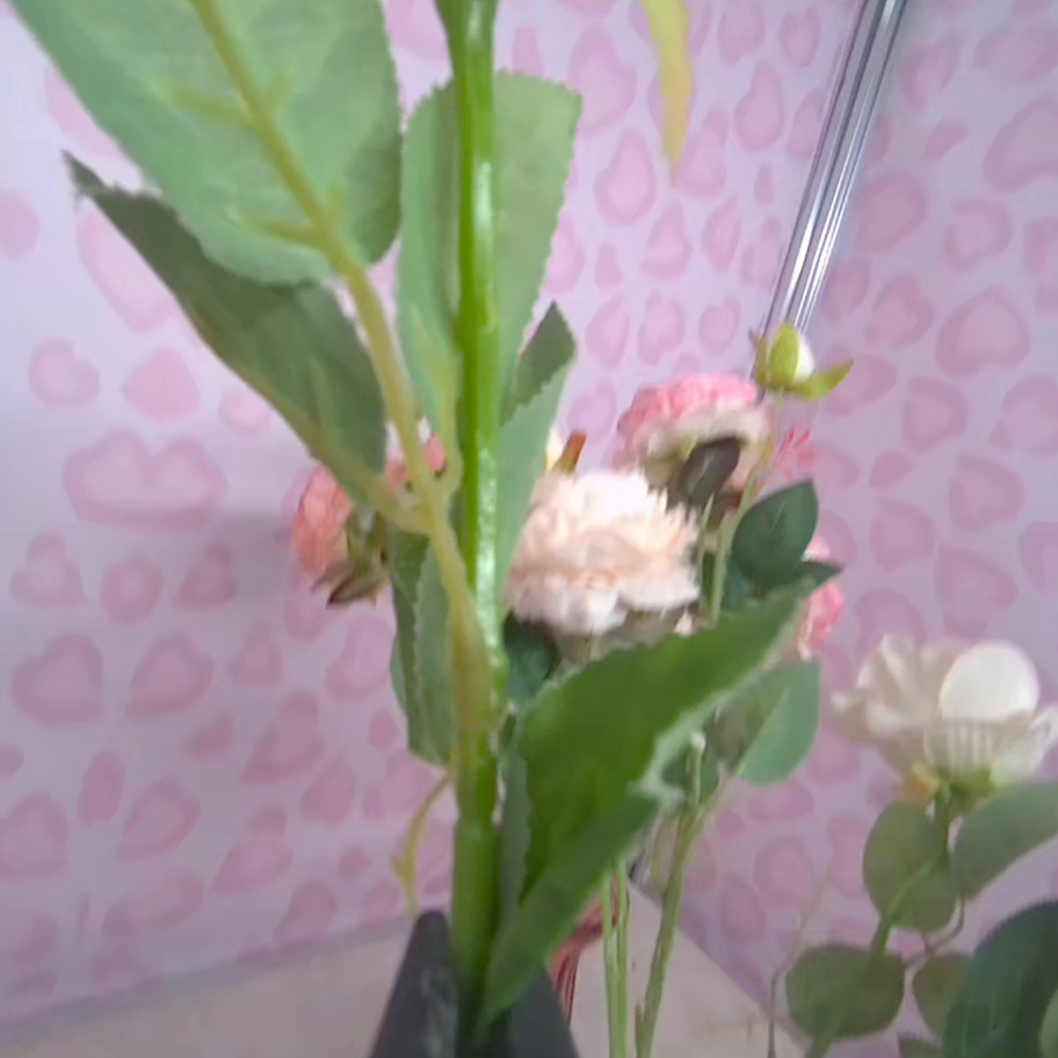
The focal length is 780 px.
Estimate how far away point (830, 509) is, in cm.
79.4
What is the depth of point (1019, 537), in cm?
66.4
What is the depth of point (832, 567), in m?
0.320
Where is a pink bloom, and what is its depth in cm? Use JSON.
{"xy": [686, 412], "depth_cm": 35.3}
